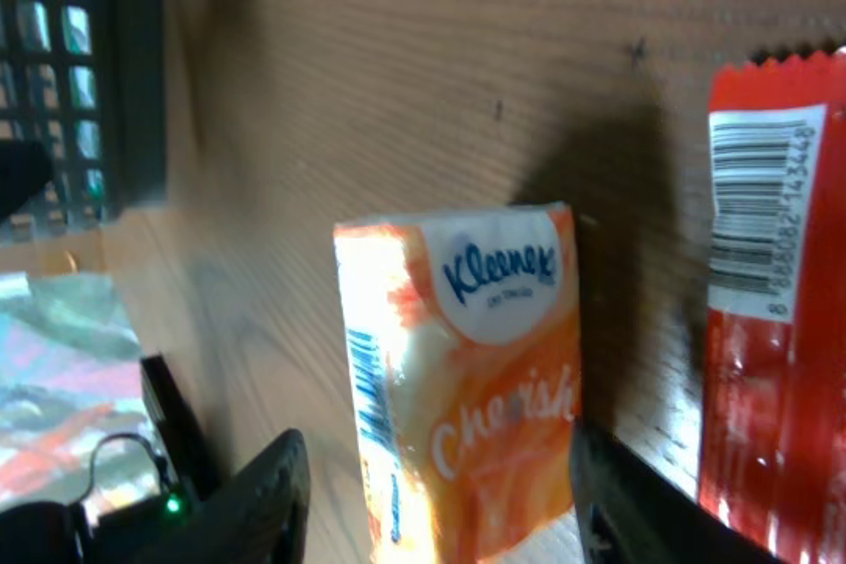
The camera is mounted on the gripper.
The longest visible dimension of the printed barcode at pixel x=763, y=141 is 3.2 cm.
